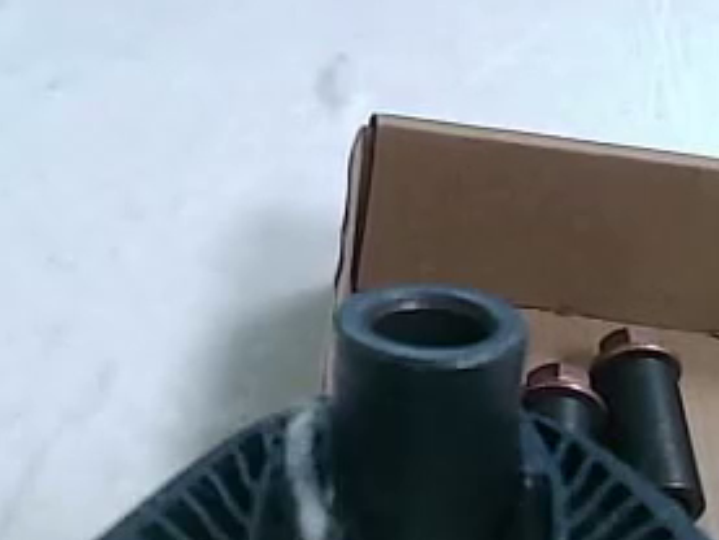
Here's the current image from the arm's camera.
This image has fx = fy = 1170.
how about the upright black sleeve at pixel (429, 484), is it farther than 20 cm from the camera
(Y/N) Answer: N
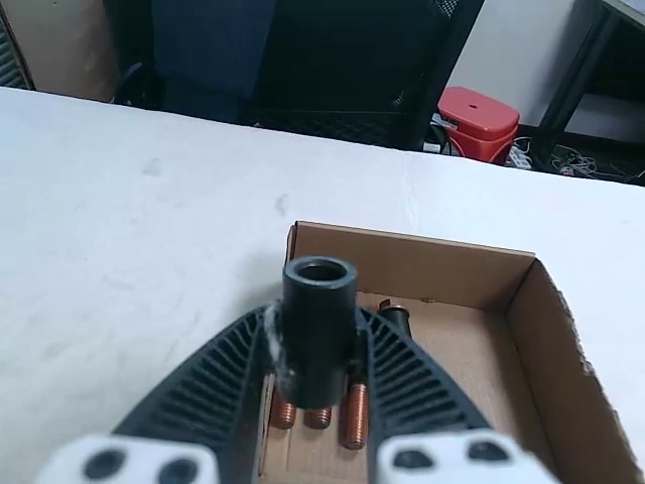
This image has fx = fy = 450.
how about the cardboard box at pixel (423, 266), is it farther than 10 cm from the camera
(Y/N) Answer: Y
